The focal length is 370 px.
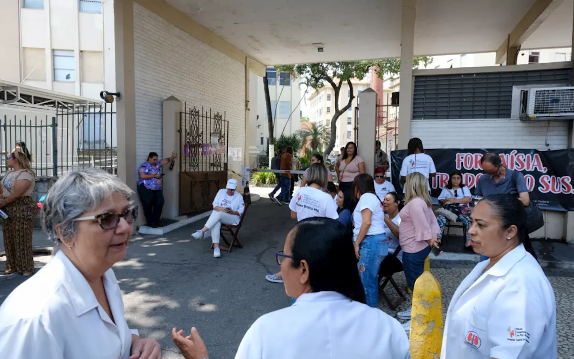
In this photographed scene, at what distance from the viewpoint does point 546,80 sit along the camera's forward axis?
22.1ft

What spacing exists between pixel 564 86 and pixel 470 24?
443 centimetres

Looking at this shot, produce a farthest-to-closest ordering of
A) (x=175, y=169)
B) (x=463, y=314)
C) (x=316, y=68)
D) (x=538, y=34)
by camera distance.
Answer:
(x=316, y=68)
(x=538, y=34)
(x=175, y=169)
(x=463, y=314)

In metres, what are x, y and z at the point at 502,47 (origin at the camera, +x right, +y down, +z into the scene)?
(6.99, -4.29, 11.96)

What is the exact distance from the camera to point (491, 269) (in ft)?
6.08

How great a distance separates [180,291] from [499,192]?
164 inches

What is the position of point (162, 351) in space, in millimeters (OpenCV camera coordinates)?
(-1114, 1536, 3295)

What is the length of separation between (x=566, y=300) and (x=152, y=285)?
17.2 ft

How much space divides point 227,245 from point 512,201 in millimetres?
5472

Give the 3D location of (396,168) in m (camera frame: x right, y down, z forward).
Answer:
(2.16, -0.21, 7.27)

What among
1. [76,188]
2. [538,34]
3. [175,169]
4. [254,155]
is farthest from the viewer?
[254,155]

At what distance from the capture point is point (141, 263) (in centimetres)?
575

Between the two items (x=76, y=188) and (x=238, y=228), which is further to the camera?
(x=238, y=228)

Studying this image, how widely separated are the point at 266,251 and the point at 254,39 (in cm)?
712

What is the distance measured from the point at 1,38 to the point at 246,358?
85.5 feet

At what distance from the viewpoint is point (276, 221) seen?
9219 mm

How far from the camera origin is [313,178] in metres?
4.46

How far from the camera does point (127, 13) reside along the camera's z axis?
7.27 m

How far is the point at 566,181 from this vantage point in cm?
648

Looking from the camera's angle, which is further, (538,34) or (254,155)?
(254,155)

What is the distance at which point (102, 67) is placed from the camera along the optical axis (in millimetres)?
21234

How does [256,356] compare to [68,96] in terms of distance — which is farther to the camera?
[68,96]

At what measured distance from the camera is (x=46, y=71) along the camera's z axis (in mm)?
20750
